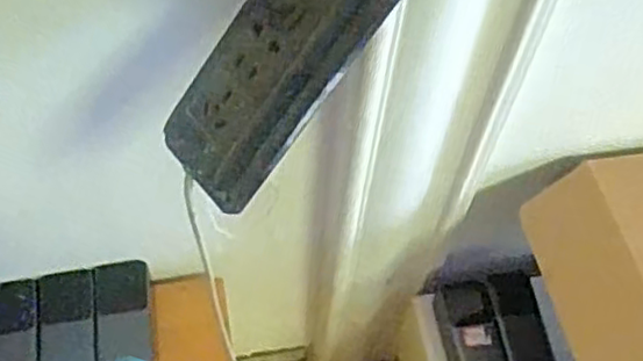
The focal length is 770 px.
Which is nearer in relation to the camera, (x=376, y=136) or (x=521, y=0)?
(x=521, y=0)

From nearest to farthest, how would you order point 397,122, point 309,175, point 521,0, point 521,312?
1. point 521,0
2. point 397,122
3. point 309,175
4. point 521,312

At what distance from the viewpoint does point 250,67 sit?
44.0 cm

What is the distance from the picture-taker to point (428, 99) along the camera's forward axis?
620 millimetres

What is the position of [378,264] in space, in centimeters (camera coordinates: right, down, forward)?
(6.3, 9.5, 87.5)

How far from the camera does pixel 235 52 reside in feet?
1.474

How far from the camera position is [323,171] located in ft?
2.353

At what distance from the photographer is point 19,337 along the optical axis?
2.440ft

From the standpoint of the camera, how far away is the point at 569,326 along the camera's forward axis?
72.5 centimetres

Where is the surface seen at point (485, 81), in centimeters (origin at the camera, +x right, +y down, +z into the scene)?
(12.8, -7.8, 62.2)

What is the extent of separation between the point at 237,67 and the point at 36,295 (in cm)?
43.9

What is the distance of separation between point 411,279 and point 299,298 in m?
0.146

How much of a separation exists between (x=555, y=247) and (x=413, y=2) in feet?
1.136

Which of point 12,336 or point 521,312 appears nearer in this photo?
point 12,336

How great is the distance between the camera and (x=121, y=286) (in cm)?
77.9

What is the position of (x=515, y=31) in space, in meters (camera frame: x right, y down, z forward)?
(0.139, -0.107, 0.570)

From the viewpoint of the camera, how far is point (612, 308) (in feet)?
2.337

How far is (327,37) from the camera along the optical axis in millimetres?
427

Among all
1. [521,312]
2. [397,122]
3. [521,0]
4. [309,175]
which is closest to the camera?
[521,0]

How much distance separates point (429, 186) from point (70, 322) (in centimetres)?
37.9

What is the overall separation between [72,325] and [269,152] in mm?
404

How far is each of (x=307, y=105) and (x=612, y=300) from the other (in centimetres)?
41.2
